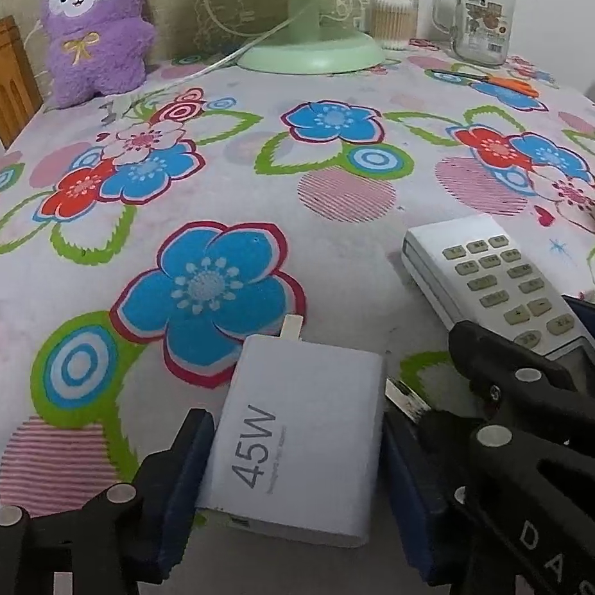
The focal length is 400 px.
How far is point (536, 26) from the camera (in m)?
0.452
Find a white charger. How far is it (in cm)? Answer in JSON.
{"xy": [295, 448], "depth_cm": 9.9}
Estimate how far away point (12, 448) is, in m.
0.126
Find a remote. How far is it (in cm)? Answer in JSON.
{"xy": [474, 275], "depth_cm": 13.6}
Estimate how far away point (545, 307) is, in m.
0.122
